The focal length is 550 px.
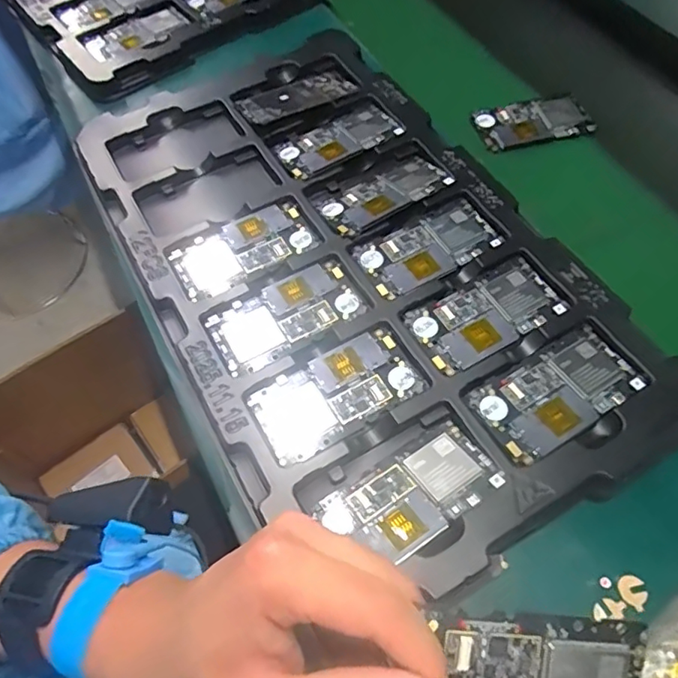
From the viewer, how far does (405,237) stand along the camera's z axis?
49.8cm

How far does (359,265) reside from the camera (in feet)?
1.60

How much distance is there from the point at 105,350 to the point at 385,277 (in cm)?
36.7

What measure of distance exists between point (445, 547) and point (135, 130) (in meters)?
0.50

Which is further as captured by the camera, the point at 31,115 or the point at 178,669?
the point at 31,115

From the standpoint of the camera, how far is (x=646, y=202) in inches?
22.10

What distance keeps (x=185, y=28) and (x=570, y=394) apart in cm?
60.6

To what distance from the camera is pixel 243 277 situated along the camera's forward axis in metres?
0.48

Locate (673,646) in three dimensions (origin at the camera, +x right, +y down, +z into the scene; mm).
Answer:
(192, 177, 316)

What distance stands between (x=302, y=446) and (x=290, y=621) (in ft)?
0.66

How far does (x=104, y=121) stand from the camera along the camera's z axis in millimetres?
577

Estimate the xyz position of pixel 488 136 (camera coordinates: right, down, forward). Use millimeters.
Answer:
(163, -220, 599)

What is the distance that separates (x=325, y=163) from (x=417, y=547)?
365mm

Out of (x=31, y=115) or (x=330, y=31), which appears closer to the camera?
(x=330, y=31)

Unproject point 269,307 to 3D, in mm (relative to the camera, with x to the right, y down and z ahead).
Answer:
(-59, -27, 465)

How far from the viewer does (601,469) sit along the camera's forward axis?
37.9cm

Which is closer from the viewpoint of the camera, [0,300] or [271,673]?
[271,673]

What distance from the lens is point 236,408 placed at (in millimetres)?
413

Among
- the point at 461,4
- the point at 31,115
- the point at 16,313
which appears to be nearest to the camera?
the point at 461,4

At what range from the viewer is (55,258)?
133.8cm

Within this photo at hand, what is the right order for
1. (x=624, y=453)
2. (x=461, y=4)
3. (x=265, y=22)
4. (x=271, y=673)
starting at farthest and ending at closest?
(x=461, y=4), (x=265, y=22), (x=624, y=453), (x=271, y=673)

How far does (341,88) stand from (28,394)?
51.4 centimetres

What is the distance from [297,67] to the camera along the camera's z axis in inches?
24.65
